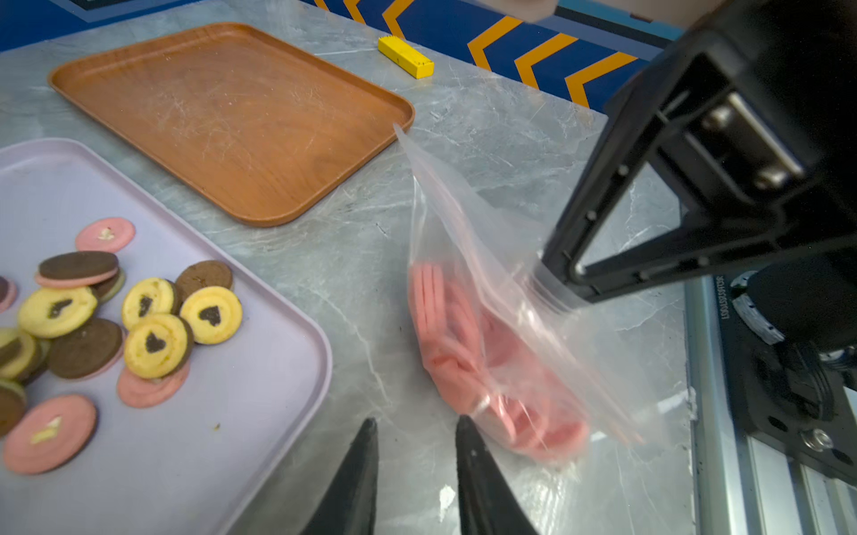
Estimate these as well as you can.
Find the gripper-frame vertical offset from the pointing axis to the lilac tray seen at (165,472). Answer in cm. Reply in plain English.
The vertical component of the lilac tray seen at (165,472)'s offset from the gripper axis, in the wrist image, is 5.7cm down.

I need to line up with the wooden tray seen at (254,119). How far sideways in cm? Reply in plain English.
With respect to the gripper tips, the lateral displacement of the wooden tray seen at (254,119) is 16.3cm left.

Tell me how much farther the gripper must advance to line up with the lilac tray seen at (165,472). Answer in cm. Reply in plain English.
For the fingertips to be even with the lilac tray seen at (165,472), the arm must advance 2.1cm.

From the wrist camera's point of view, how high or low is the wooden tray seen at (254,119) relative to the gripper's aim in cm? Reply in plain English.
In gripper coordinates, the vertical delta from the gripper's pointing axis to the wooden tray seen at (254,119) is 7.2cm up.

In the direction the gripper is pointing, how far off is the wooden tray seen at (254,119) in cm? Reply in plain English.
Only counting the approach direction, the wooden tray seen at (254,119) is forward of the fingertip plane by 26.3cm.

Left or right of the gripper: the lilac tray seen at (165,472)? Reply in plain English.
In the photo, the lilac tray seen at (165,472) is found to the left of the gripper.

